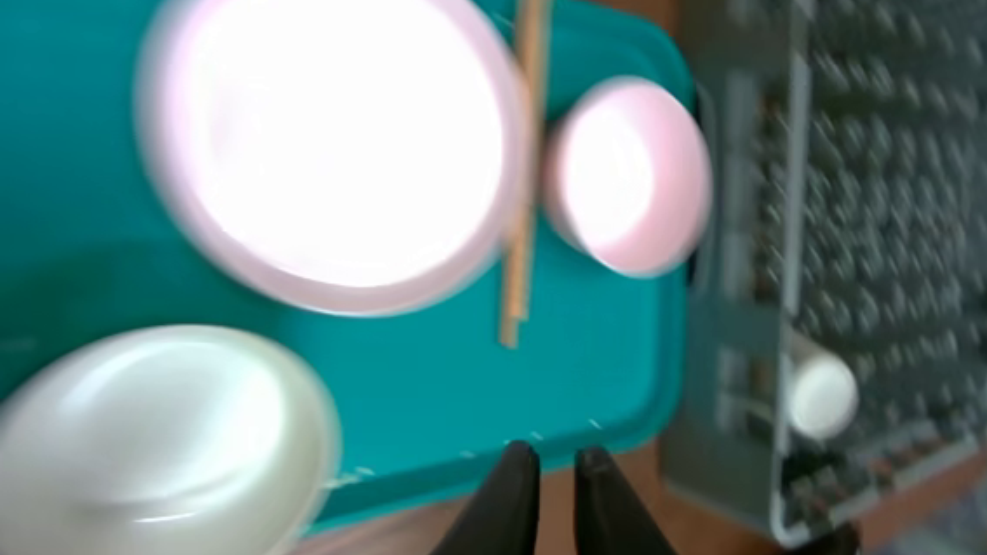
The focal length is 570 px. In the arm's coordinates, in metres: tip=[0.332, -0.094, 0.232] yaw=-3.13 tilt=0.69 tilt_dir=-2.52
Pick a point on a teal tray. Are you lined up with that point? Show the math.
Teal tray: pixel (439, 395)
Where the gripper would land, going straight down: (306, 304)
Offset right in the image: about 0.077 m
Offset up in the image: about -0.065 m
Image right, in the arm's axes = (cos(yaw), sin(yaw)) = (cos(-3.13), sin(-3.13)) = (-1.000, -0.012)
Image up, in the arm's axes = (-sin(yaw), cos(yaw)) = (0.012, -1.000)
Move = offset right * image right + offset up * image up = 0.077 * (-1.000, -0.012) + (-0.065) * (0.012, -1.000) = (-0.078, 0.064) m
Target = tip + move = (0.332, -0.094) + (-0.078, 0.064) = (0.254, -0.030) m
Distance to move = sqrt((-0.078)^2 + 0.064^2) = 0.101 m
Lined up (within 0.02 m)? 0.101 >= 0.02, so no
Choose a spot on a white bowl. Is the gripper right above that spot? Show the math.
White bowl: pixel (331, 106)
Where the gripper would land, going straight down: (306, 304)
Offset right in the image: about 0.017 m
Offset up in the image: about 0.099 m
Image right, in the arm's axes = (cos(yaw), sin(yaw)) = (cos(-3.13), sin(-3.13)) = (-1.000, -0.012)
Image up, in the arm's axes = (-sin(yaw), cos(yaw)) = (0.012, -1.000)
Move = offset right * image right + offset up * image up = 0.017 * (-1.000, -0.012) + 0.099 * (0.012, -1.000) = (-0.016, -0.099) m
Target = tip + move = (0.332, -0.094) + (-0.016, -0.099) = (0.316, -0.193) m
Distance to move = sqrt((-0.016)^2 + (-0.099)^2) = 0.100 m
Lined up (within 0.02 m)? 0.100 >= 0.02, so no
